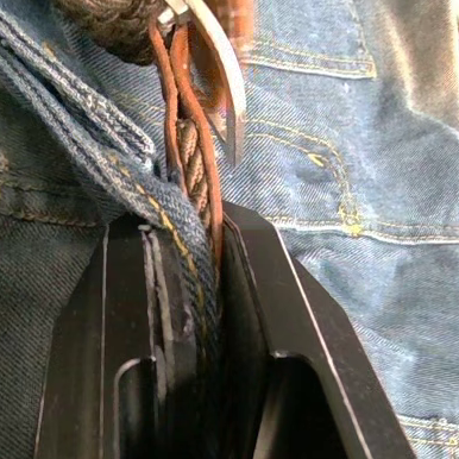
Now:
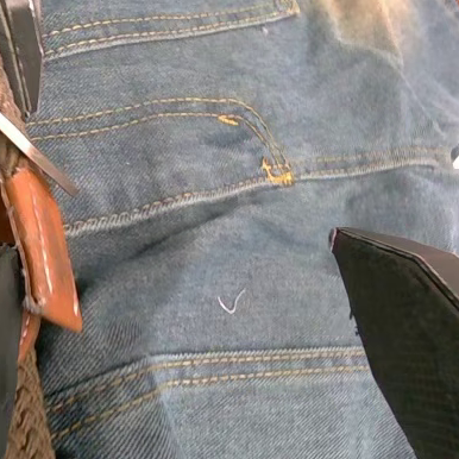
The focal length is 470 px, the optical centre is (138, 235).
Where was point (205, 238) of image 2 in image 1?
hidden
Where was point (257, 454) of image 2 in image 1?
out of view
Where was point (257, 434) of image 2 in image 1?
out of view
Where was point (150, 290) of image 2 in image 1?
hidden
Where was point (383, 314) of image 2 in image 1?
on the gripper
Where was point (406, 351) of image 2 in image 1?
on the gripper
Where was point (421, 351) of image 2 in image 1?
on the gripper
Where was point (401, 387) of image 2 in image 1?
on the gripper
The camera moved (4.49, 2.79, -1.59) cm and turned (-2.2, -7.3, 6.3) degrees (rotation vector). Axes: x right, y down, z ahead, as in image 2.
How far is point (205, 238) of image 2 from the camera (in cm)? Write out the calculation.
In image 1: hidden, so can't triangulate
Depth by eye ≈ 16.2 cm
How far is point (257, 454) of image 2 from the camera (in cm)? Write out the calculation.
In image 1: out of view, so can't triangulate
Depth by eye ≈ 14.3 cm
